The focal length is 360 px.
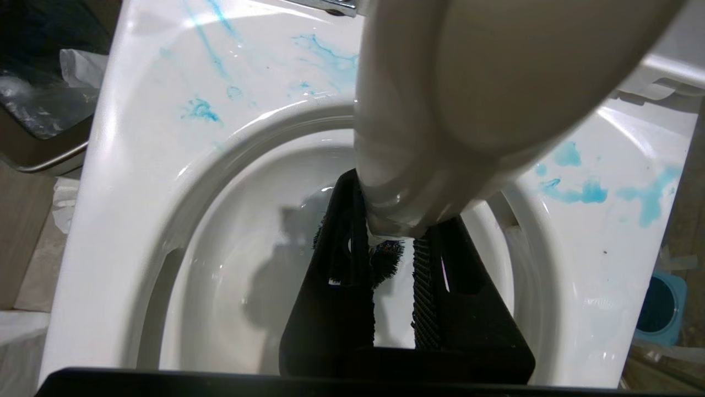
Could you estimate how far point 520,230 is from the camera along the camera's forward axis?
0.934 feet

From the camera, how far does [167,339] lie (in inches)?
10.76

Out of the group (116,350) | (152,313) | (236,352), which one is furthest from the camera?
(236,352)

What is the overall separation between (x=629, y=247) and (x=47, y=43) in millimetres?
631

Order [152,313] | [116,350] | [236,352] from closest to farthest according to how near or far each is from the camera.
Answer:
1. [116,350]
2. [152,313]
3. [236,352]

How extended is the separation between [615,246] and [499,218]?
0.275 ft

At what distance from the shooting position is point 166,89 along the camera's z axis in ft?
0.733

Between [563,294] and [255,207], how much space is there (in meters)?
0.258

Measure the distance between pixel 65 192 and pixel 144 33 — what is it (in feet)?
1.705

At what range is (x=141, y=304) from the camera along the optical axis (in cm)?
23.1

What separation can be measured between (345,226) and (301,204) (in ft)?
0.880

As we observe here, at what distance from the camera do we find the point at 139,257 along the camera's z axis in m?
0.218

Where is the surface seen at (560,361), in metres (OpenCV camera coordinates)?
(0.144, 0.115, 0.247)

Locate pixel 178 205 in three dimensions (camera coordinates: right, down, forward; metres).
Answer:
(-0.112, 0.005, 0.225)

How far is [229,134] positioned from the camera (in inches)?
8.92

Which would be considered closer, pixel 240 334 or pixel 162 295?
pixel 162 295

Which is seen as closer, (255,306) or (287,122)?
(287,122)

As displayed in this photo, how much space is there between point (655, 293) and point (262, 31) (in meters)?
0.633

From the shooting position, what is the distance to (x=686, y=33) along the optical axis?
0.633 ft

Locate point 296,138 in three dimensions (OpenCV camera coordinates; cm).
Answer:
(-4.6, -4.7, 28.6)

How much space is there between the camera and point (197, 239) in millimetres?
288

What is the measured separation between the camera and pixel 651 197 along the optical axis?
0.255 metres
